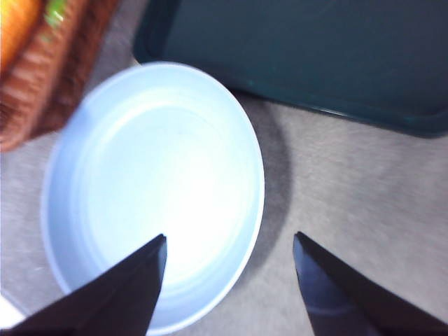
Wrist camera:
Looking at the image, is the plate at (154, 182) situated on the gripper's left or right? Answer: Should be left.
find the forward offset of the plate at (154, 182) from the fingertips along the gripper's pointing direction
Round it. Answer: Approximately 14 centimeters.
